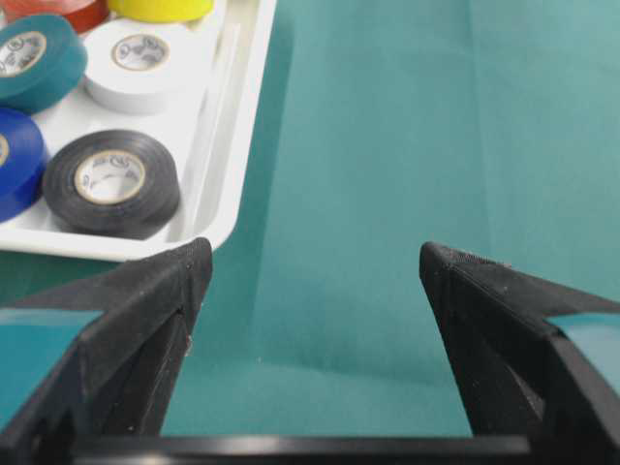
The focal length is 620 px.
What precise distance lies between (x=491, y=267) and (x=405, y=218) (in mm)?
227

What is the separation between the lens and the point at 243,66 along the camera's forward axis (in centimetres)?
38.9

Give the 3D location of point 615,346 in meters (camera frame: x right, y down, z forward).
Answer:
(0.046, 0.017, 0.089)

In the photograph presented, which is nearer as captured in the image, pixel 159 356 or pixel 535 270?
pixel 159 356

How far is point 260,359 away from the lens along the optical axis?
298mm

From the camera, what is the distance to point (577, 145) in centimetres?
39.9

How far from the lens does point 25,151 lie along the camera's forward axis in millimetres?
342

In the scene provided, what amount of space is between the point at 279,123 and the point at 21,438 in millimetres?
322

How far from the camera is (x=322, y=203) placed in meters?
0.36

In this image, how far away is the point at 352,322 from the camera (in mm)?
314

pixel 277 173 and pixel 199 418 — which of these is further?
pixel 277 173

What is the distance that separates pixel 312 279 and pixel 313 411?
7.1 cm

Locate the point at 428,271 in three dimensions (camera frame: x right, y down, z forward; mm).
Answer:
(33, 11, 156)

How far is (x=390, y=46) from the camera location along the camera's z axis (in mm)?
446

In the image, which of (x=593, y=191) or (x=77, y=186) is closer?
(x=77, y=186)

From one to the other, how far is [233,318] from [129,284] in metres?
0.19

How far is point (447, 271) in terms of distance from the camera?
0.455 feet

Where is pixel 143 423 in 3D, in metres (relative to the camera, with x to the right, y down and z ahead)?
(-0.032, 0.040, 0.125)

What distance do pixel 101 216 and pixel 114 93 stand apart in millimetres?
93

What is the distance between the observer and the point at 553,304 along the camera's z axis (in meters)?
0.11

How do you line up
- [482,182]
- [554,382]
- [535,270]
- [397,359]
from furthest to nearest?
[482,182] → [535,270] → [397,359] → [554,382]

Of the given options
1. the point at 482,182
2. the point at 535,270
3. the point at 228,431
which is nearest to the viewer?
the point at 228,431

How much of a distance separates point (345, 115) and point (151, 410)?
0.989ft
